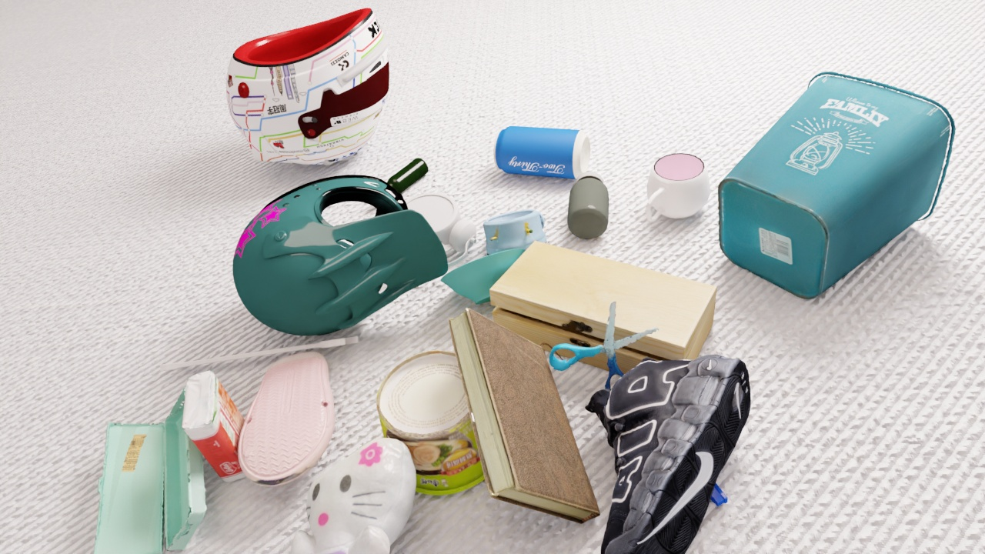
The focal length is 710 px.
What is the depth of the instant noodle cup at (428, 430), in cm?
77.5
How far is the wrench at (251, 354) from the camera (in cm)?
94.1
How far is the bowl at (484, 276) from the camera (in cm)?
94.9
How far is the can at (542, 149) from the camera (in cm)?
115.8
